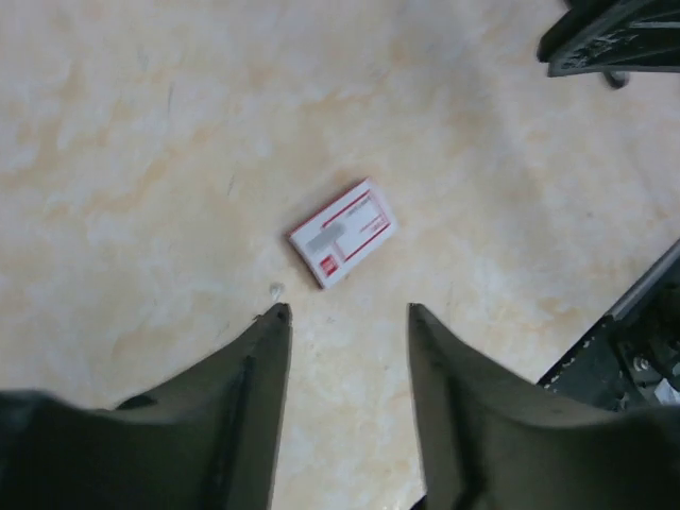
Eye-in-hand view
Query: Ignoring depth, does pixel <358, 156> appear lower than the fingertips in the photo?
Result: No.
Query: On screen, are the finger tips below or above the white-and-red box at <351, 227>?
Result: Below.
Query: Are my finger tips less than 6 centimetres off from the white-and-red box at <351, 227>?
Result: No.
